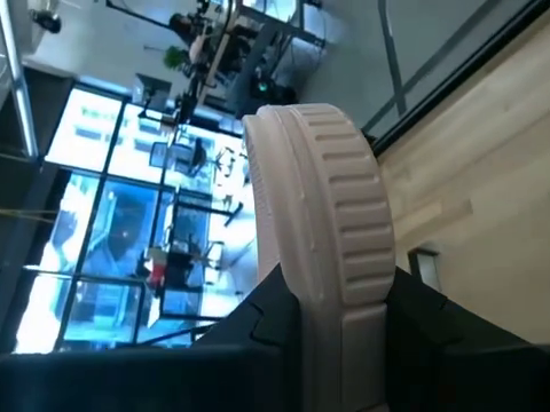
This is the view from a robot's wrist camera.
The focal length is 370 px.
The photo places pixel x=71, y=245 at a depth of 442 cm.
Seen from the camera, of pixel x=225, y=73 and pixel x=218, y=329 the further one is pixel x=225, y=73.
The camera sees pixel x=268, y=255 at a depth of 14 cm.
The distance between the lens and pixel x=194, y=108 is 380 cm.
The photo places pixel x=100, y=50 at a depth of 482 cm.
From the lens, pixel x=69, y=300 is about 421 cm away.
The real-world distance between pixel x=100, y=50 and pixel x=268, y=255 is approximately 552 cm.
